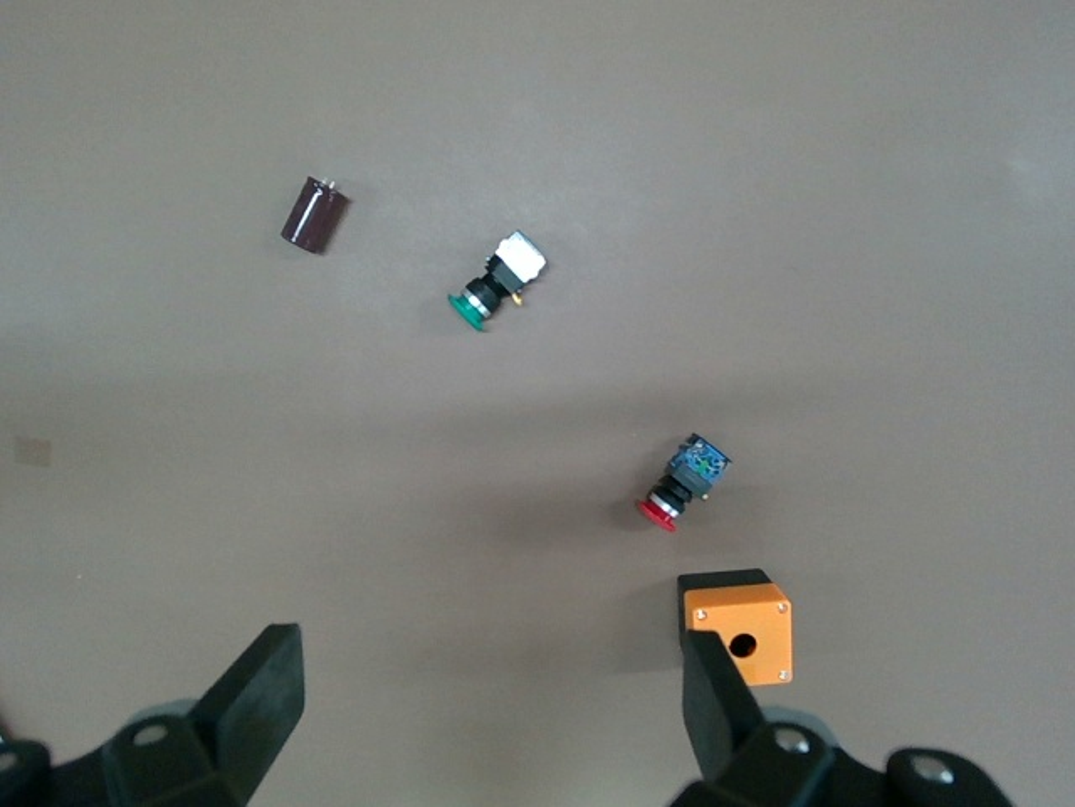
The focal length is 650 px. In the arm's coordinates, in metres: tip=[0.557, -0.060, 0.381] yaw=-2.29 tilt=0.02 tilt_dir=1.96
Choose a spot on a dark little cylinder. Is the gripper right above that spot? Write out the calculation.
Dark little cylinder: at (319, 209)
Going straight down, the gripper lands at: (528, 416)
Error right in the picture ~ -0.155 m
Error up in the picture ~ 0.166 m
Picture right, in the arm's axes = (cos(yaw), sin(yaw)) = (cos(-2.29), sin(-2.29)) = (-0.659, -0.752)
Picture up, in the arm's axes = (-sin(yaw), cos(yaw)) = (0.752, -0.659)
Move = error right * picture right + error up * picture up = -0.155 * (-0.659, -0.752) + 0.166 * (0.752, -0.659) = (0.227, 0.007) m
Goal = tip + move = (0.557, -0.060) + (0.227, 0.007) = (0.784, -0.053) m
Distance to move = sqrt(0.227**2 + 0.007**2) = 0.227 m
Lined up (within 0.02 m)? 0.227 >= 0.02, so no
